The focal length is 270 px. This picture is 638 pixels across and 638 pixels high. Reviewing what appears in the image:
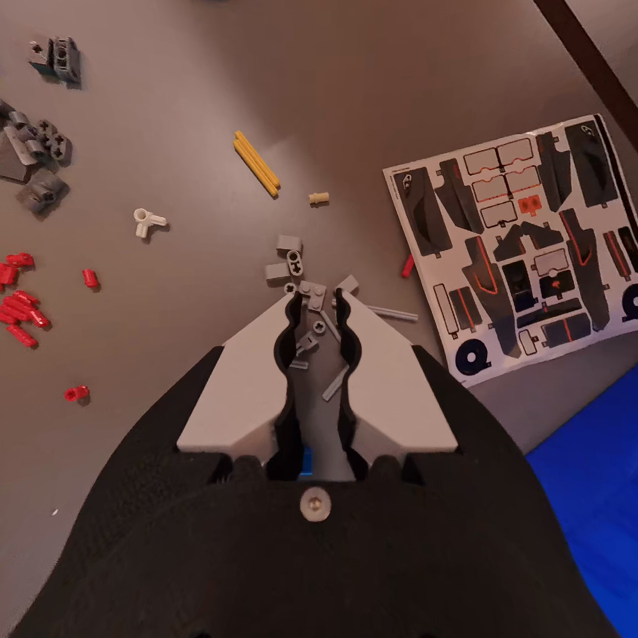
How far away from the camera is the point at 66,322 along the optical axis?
156 mm

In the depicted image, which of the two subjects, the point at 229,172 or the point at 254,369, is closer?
the point at 254,369

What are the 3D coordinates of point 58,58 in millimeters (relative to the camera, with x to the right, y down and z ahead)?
(-147, -147, 151)

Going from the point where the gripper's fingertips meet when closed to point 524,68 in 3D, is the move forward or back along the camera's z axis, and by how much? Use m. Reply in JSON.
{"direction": "forward", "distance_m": 0.030}

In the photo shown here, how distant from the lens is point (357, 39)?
17.4cm

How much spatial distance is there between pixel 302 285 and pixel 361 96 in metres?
0.129

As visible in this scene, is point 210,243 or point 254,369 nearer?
point 254,369

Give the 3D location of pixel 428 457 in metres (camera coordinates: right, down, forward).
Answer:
(0.025, 0.032, 0.061)

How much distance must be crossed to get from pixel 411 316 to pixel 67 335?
0.205 metres

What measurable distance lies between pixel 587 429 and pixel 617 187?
164mm

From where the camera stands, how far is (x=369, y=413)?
0.071 meters

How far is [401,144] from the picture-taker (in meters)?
0.175

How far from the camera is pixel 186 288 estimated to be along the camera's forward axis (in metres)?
0.162

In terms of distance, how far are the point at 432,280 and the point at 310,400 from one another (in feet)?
0.355

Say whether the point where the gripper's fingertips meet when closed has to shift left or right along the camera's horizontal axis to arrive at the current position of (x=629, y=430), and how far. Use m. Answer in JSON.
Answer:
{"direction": "right", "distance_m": 0.167}

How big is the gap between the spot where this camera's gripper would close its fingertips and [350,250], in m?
0.039

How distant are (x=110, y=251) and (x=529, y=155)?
0.276 m

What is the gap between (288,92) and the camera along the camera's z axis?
0.170m

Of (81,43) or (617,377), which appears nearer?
(81,43)

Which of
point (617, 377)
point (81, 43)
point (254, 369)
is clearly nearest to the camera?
point (254, 369)

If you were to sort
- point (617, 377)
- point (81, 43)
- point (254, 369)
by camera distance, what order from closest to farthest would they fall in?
point (254, 369)
point (81, 43)
point (617, 377)

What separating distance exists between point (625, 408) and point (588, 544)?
9.1cm

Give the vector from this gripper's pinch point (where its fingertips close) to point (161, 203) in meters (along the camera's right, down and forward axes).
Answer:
(-0.096, -0.055, 0.009)

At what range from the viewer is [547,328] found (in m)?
0.178

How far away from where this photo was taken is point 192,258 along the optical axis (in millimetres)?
163

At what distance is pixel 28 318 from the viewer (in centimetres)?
15.2

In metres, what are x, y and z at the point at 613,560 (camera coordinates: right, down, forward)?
(0.114, 0.094, 0.104)
